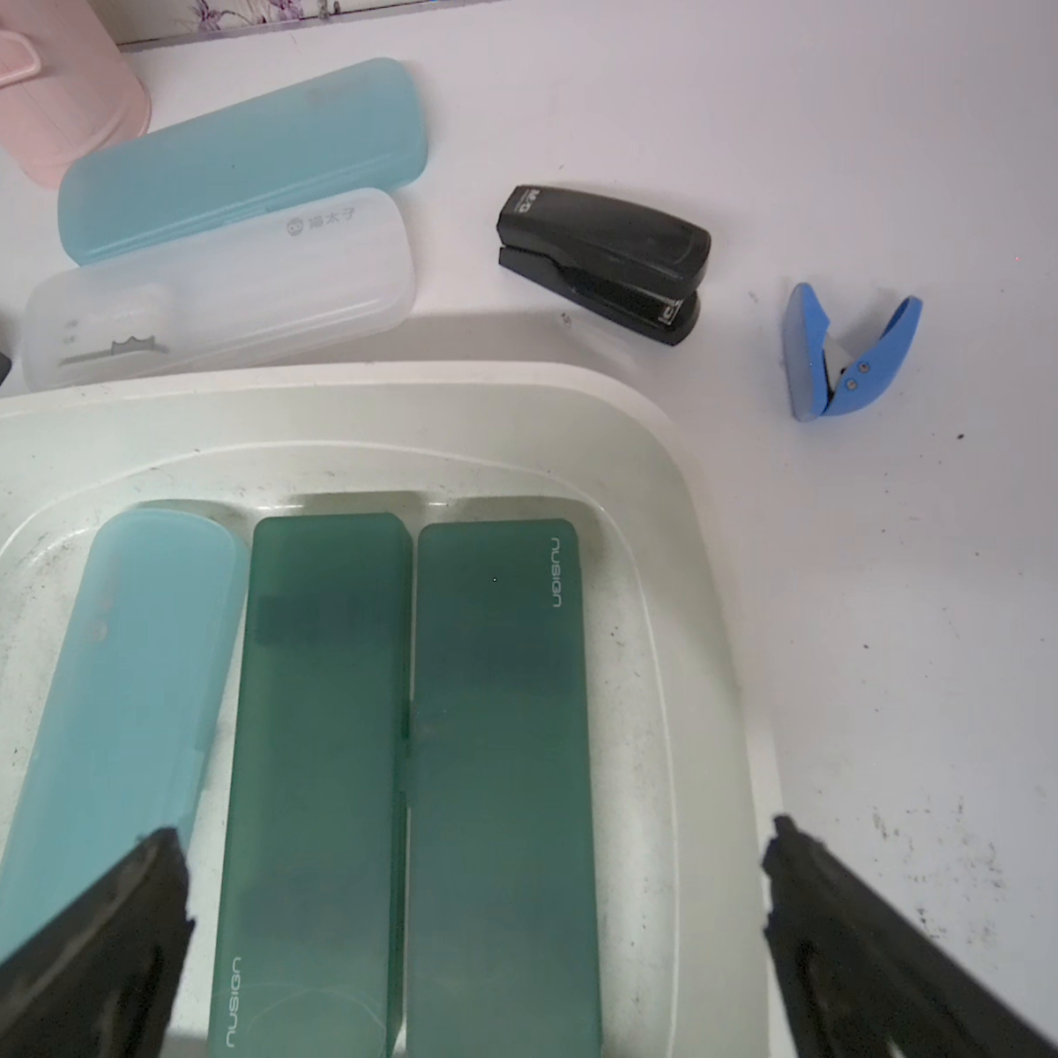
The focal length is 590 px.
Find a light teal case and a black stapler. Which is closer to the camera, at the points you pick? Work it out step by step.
Light teal case: pixel (322, 137), depth: about 34.5 cm
Black stapler: pixel (615, 255), depth: about 26.7 cm
Depths: 26.7 < 34.5
Answer: black stapler
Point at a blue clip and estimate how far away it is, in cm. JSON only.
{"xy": [839, 383], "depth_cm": 25.8}
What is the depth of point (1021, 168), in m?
0.298
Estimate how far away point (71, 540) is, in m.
0.308
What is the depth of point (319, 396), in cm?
23.5
